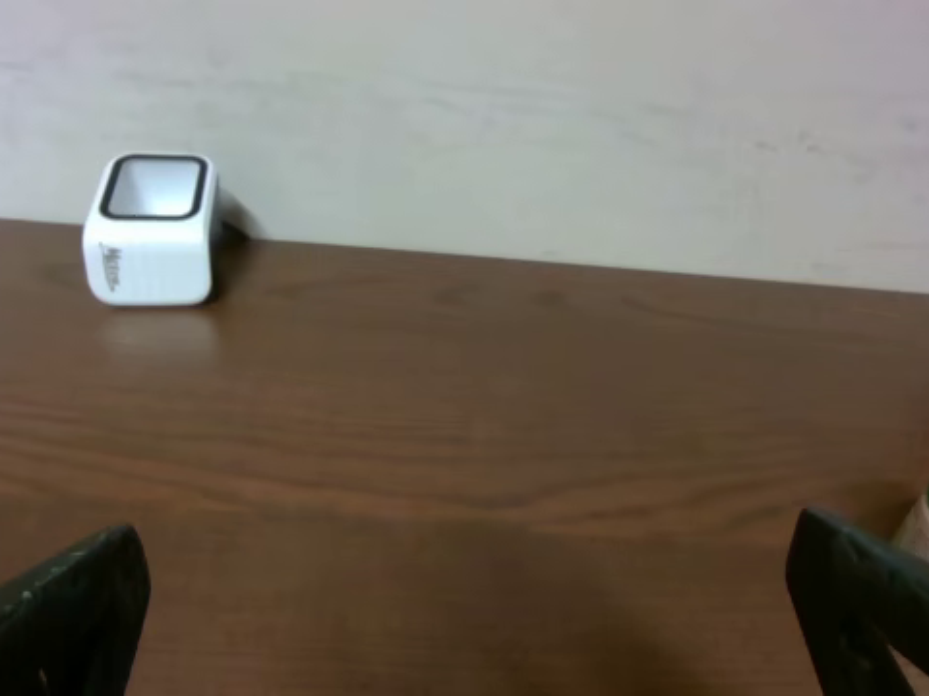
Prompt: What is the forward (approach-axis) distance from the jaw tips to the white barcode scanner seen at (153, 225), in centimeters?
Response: 37.3

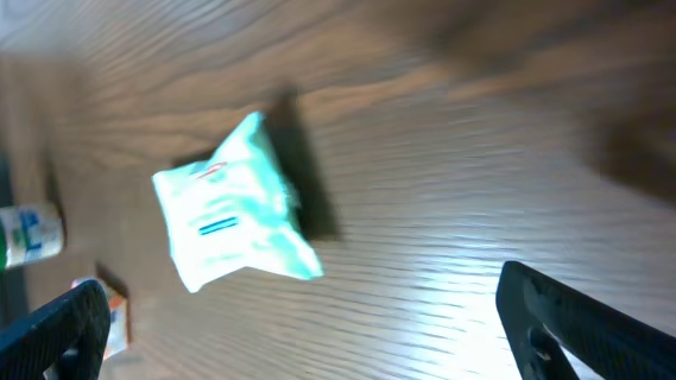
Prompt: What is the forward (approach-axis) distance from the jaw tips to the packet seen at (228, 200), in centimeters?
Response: 10.1

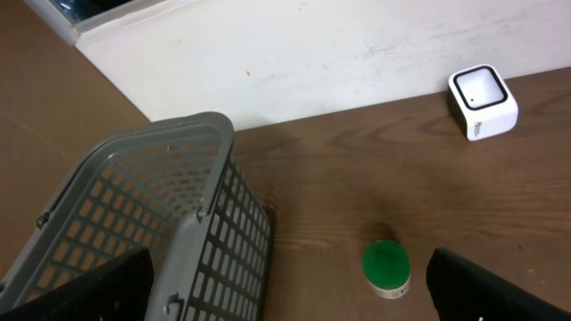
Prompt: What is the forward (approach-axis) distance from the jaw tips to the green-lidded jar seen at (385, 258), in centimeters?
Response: 24.1

